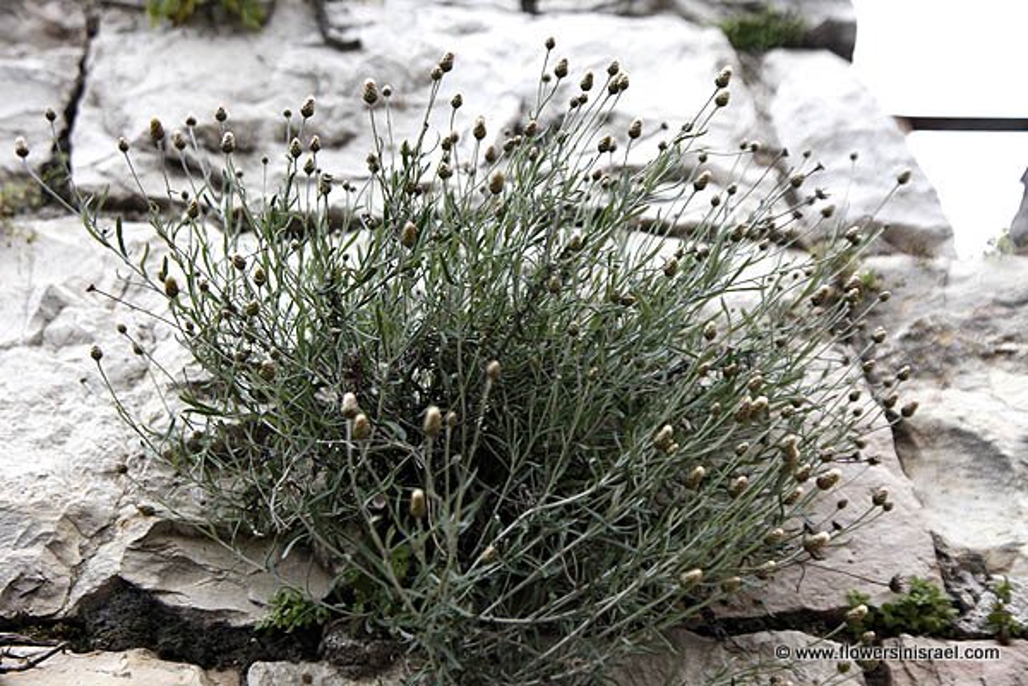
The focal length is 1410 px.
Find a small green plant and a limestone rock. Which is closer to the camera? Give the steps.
Small green plant: pixel (907, 613), depth ≈ 157.1 cm
Limestone rock: pixel (843, 131), depth ≈ 212.2 cm
Comparison: 157.1 < 212.2
Closer to the camera: small green plant
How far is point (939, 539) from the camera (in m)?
1.65
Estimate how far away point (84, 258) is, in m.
1.86
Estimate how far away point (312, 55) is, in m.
2.17
